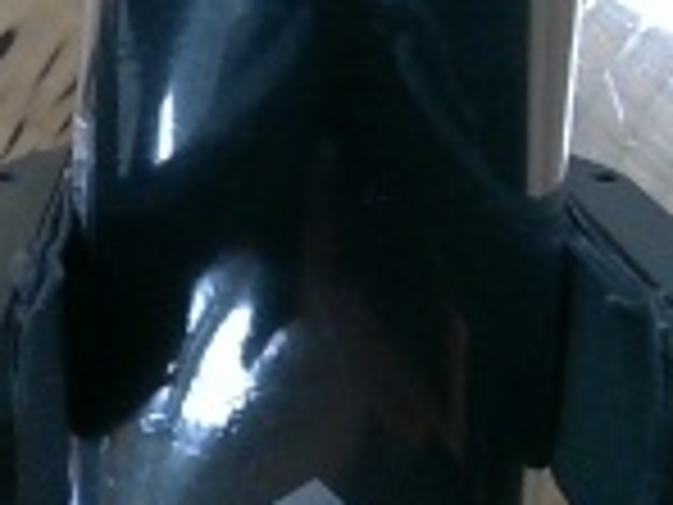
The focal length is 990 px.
Compute the depth of the glossy black bottle at (306,79) in camera coordinates. I need it in cm. Just the number. 7
hey which is further back, the spot at pixel (147,234) or the spot at pixel (616,175) spot at pixel (616,175)
What distance is there between the spot at pixel (147,234) and the glossy black bottle at (306,79)? I need it in cm. Just the number. 2
What distance is the spot at pixel (393,416) from the camera at? I need it in cm. Just the number. 8
Camera-to-spot at pixel (129,202) range? I need it in cm. Just the number. 8
Estimate the distance from the camera to the spot at pixel (479,439). I need it in cm. Just the number. 8
How far does the spot at pixel (647,307) lie from the point of view of this shot? I need it in cm. Just the number. 8
Depth reading at the spot at pixel (356,316)? I need it in cm. Just the number. 8
